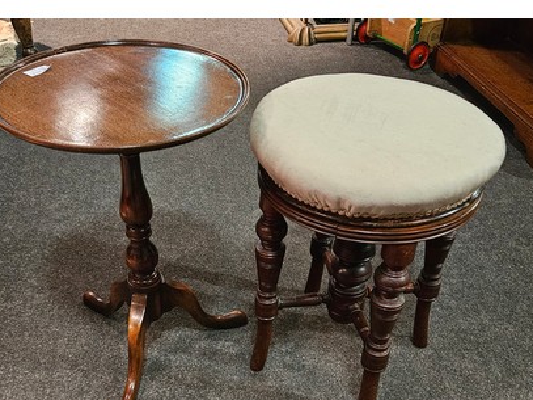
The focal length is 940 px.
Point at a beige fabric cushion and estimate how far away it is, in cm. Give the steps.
Position in the image: (373, 144)
Edges: (250, 131), (502, 158)
Size in the image = sqrt((502 - 250)**2 + (158 - 131)**2) = 253 px
Real size ~ 34.3 cm
Distance from the camera = focal length * real size / size in the image = 940 * 34.3 / 253 = 127.4 cm
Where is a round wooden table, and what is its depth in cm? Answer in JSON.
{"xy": [125, 127], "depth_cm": 128.3}
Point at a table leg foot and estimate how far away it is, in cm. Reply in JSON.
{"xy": [135, 358], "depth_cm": 151.4}
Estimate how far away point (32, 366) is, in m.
1.566
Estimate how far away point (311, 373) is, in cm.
156.9
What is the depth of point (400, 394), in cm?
153.4
